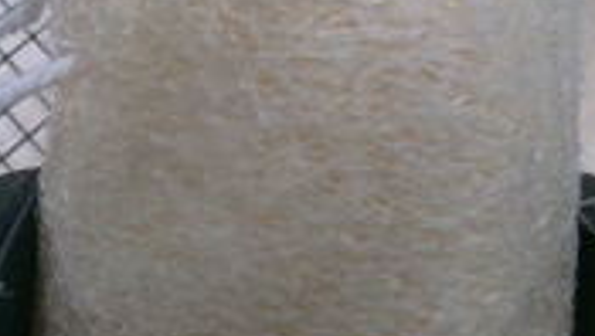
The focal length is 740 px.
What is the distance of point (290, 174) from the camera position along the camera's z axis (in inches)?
2.70

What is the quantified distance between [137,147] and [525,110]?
3.8 cm

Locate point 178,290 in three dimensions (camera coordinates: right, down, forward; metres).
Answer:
(-0.012, 0.012, 0.071)

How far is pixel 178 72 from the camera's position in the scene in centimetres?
7.0

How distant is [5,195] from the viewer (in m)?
0.085

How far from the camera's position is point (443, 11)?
68 millimetres

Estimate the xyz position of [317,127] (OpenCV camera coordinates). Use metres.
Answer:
(0.002, -0.004, 0.068)

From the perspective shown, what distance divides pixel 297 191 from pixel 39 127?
0.701 ft

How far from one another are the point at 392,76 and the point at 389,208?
1.2 centimetres

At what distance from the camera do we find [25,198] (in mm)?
86

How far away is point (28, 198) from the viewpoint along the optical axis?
86 millimetres

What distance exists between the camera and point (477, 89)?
0.070 meters

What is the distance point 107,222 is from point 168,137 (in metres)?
0.011

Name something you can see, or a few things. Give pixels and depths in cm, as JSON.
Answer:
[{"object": "beige loofah roll", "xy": [314, 256], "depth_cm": 6.9}]

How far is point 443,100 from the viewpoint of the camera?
0.226 feet
